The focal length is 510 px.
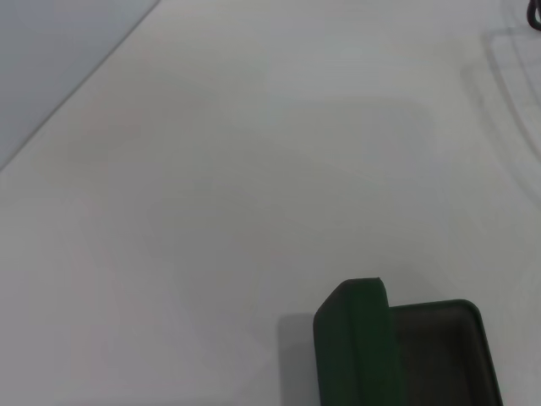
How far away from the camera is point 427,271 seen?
275mm

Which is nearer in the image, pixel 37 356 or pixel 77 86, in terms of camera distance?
pixel 37 356

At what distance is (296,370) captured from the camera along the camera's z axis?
0.261 meters

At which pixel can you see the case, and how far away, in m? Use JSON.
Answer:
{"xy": [372, 347], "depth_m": 0.189}

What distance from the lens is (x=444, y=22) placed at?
342 mm

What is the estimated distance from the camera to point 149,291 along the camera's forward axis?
11.16 inches

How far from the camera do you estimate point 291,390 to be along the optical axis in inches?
10.12

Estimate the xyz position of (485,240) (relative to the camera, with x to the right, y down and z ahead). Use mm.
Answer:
(119, 19, 280)

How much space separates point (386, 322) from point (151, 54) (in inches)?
9.62

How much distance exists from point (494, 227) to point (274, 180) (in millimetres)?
124

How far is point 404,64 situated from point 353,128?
5.8 cm

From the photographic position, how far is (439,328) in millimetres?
262

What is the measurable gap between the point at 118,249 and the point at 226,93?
120 mm

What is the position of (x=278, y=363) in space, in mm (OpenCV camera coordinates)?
(7, 80, 262)

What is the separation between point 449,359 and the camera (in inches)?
10.06

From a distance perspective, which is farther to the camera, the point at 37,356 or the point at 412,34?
the point at 412,34

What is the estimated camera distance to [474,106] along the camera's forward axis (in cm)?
31.5

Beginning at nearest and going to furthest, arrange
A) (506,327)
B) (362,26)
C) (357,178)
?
1. (506,327)
2. (357,178)
3. (362,26)
